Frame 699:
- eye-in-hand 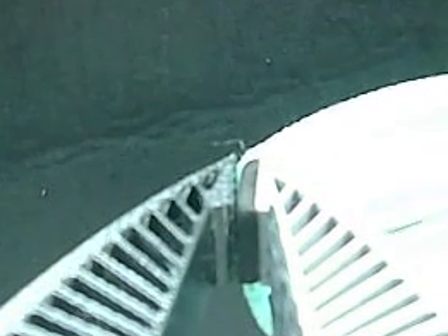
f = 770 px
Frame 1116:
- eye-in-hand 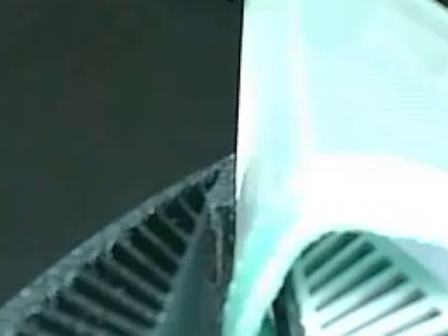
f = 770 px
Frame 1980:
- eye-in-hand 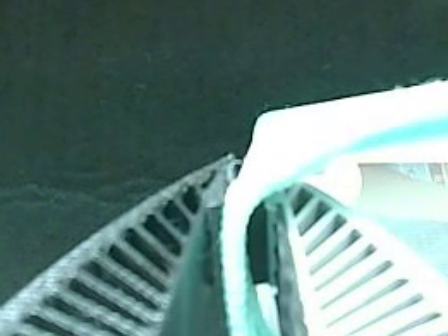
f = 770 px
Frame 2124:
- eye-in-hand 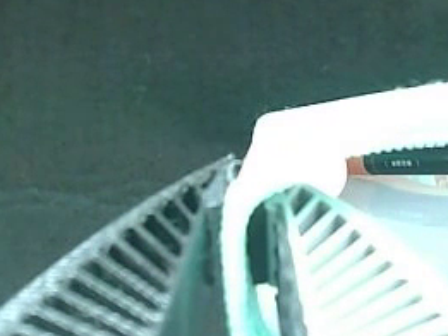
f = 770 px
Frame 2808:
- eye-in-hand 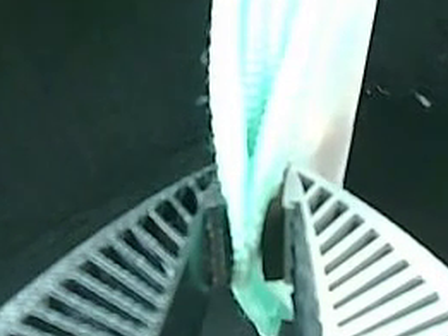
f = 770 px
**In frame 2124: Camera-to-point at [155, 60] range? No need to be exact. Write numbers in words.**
two hundred fifty-nine millimetres

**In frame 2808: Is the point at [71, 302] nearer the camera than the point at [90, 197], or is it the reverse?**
the point at [71, 302]

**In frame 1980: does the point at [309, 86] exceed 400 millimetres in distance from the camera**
no

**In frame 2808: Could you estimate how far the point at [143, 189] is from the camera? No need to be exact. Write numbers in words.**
three hundred thirty-eight millimetres

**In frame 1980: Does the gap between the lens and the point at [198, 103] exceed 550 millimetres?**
no

